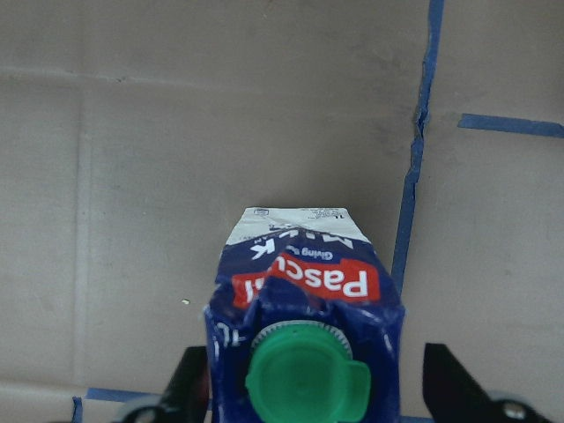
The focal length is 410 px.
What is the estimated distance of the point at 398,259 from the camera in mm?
304

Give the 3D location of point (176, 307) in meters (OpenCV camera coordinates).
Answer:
(-0.080, 0.071, 0.310)

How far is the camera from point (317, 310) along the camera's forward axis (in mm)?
123

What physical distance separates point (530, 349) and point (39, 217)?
38.4 cm

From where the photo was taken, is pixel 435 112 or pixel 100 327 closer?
pixel 435 112

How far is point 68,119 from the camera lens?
288 millimetres

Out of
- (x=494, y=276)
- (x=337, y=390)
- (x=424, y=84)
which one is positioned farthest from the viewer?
(x=494, y=276)

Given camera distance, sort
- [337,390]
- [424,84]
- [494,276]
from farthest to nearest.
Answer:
[494,276], [424,84], [337,390]

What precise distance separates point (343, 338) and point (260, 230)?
4.29 inches

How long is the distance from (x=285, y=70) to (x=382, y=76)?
6.7 cm

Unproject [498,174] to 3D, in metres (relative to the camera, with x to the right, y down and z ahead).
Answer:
(0.155, -0.027, 0.294)

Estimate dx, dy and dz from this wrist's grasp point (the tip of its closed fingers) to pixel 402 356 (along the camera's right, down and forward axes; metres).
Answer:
(0.081, 0.054, 0.158)

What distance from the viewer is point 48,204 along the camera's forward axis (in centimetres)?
29.8

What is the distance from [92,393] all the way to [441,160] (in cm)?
32.0

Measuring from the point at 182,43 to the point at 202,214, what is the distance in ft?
0.39

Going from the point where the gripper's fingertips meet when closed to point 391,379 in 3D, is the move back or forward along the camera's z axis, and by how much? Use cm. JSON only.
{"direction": "back", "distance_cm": 3.7}

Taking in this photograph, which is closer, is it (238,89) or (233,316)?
(233,316)

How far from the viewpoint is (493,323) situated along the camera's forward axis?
0.31 meters

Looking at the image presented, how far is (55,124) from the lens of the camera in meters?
0.29

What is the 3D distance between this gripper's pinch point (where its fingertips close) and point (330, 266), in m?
0.04

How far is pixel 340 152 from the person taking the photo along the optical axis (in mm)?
292

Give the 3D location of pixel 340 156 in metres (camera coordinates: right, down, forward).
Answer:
(0.041, -0.040, 0.292)

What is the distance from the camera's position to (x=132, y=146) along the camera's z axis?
0.29 m

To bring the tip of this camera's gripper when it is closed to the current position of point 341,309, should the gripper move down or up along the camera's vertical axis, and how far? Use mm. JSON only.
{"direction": "up", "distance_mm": 28}

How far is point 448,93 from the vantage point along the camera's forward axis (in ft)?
0.94

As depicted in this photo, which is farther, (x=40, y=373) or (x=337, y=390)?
(x=40, y=373)

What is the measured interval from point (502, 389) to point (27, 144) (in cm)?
40.3
